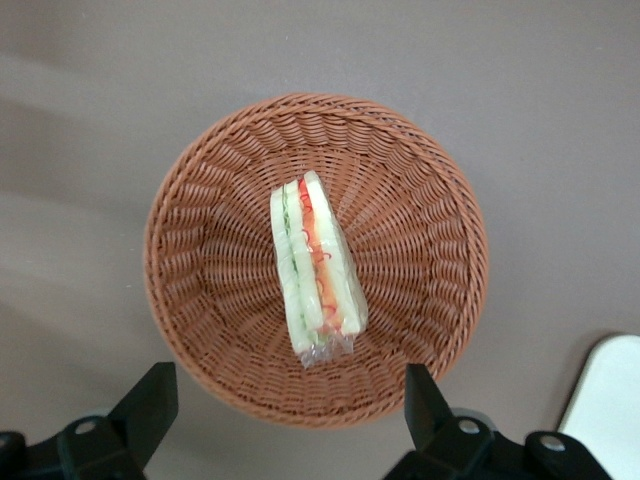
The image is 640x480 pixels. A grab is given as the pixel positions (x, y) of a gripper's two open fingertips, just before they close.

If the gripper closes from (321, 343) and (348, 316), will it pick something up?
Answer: No

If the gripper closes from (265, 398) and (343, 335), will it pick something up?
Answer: No

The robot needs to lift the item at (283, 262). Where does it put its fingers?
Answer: [[267, 299], [367, 273]]

